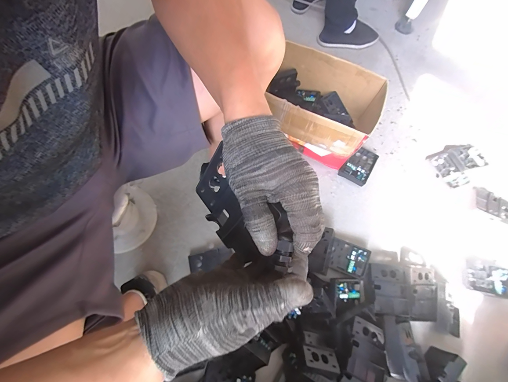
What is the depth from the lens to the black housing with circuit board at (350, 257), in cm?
70.6
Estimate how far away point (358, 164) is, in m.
0.81
